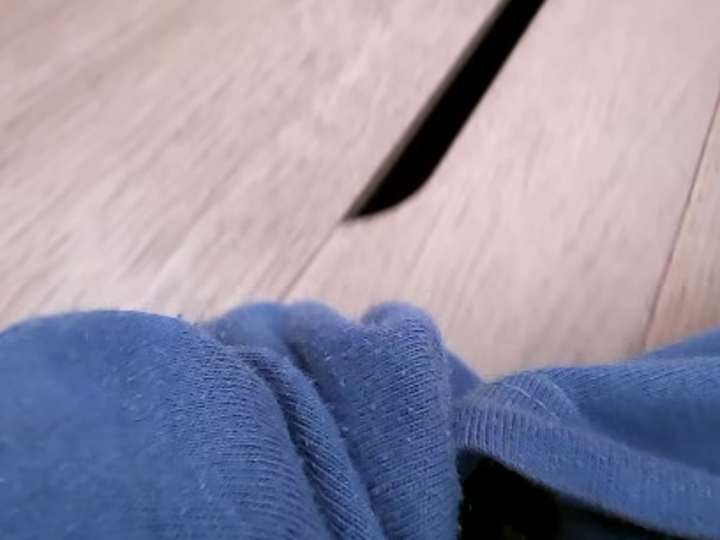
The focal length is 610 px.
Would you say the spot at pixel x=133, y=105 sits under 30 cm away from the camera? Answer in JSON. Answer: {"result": true}
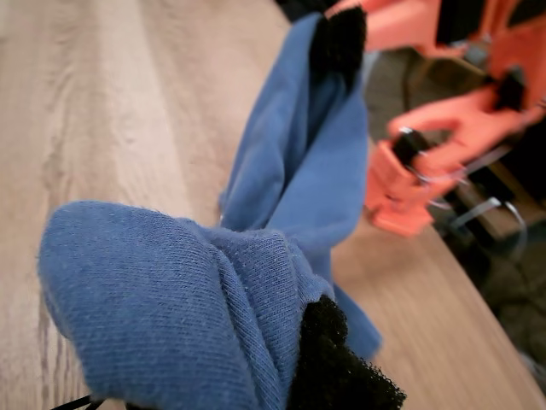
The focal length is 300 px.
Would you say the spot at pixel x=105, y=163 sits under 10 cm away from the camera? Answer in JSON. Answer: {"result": false}
